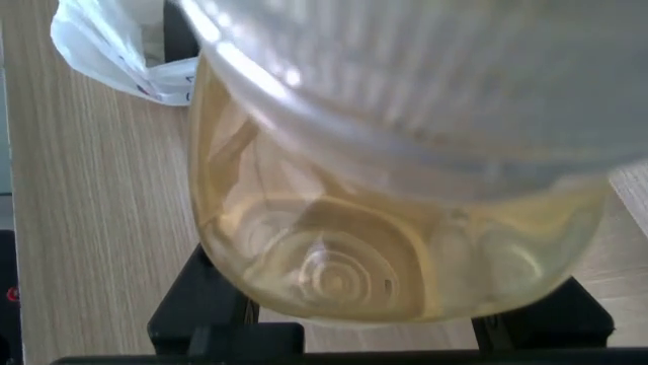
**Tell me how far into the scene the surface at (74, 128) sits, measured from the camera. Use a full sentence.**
In camera coordinates, the surface at (74, 128) has a depth of 31.7cm.

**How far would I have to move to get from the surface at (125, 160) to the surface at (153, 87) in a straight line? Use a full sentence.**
The direct distance between the surface at (125, 160) and the surface at (153, 87) works out to 7.7cm.

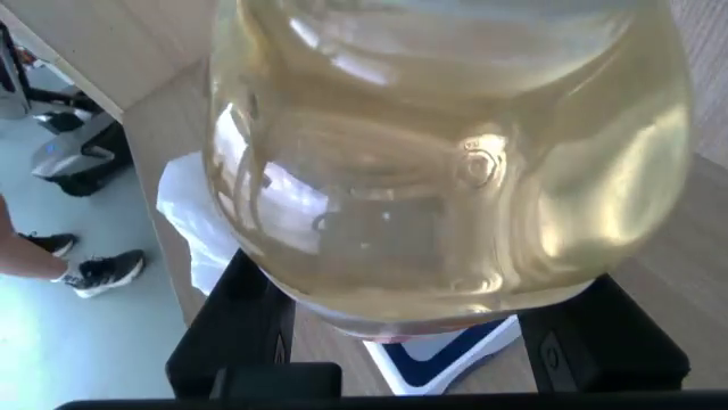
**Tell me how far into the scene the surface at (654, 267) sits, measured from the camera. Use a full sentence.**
In camera coordinates, the surface at (654, 267) has a depth of 31.2cm.

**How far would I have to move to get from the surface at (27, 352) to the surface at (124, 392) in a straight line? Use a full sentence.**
The direct distance between the surface at (27, 352) and the surface at (124, 392) works out to 49.1cm.

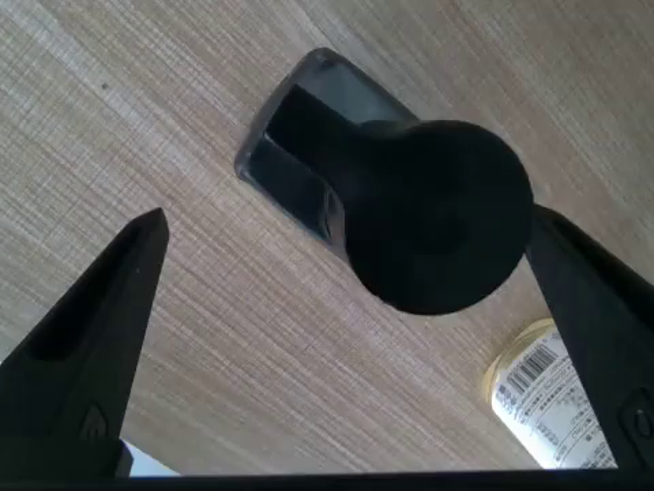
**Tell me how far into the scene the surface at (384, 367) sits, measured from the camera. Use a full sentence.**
In camera coordinates, the surface at (384, 367) has a depth of 24.4cm.

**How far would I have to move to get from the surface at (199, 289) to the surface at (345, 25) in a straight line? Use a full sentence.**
The direct distance between the surface at (199, 289) and the surface at (345, 25) works out to 13.8cm.

